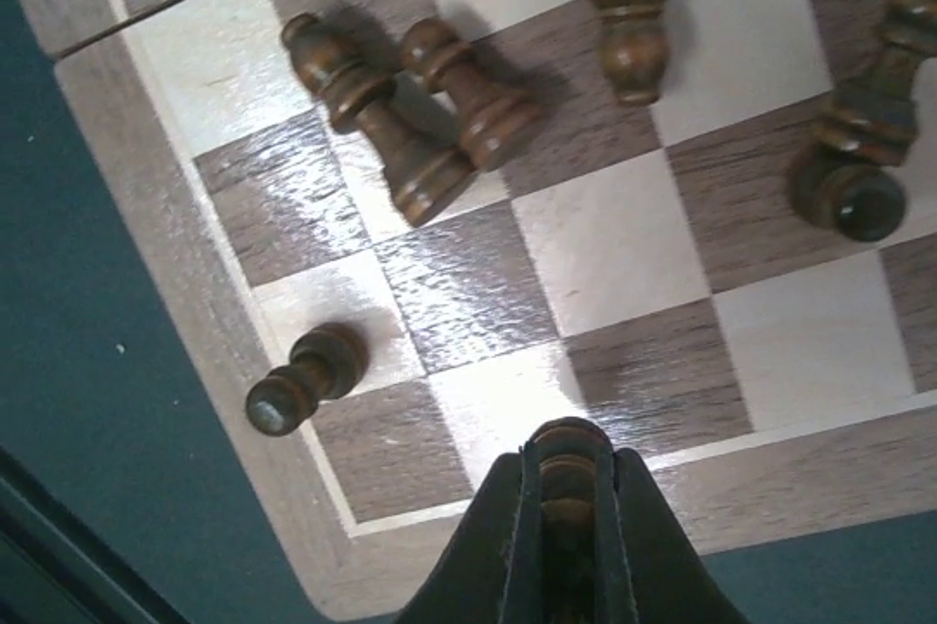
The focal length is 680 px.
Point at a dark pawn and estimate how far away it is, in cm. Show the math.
Pixel: (329, 360)
Edges: (259, 430), (355, 334)
Span in pixels = √((355 - 259)² + (430 - 334)²) = 136 px
True span ≈ 2.8 cm
Depth = focal length · true span / span in pixels = 680 · 2.8 / 136 = 14.0 cm
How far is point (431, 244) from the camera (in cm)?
13.6
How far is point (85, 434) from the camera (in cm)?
19.4
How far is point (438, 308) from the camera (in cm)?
13.9
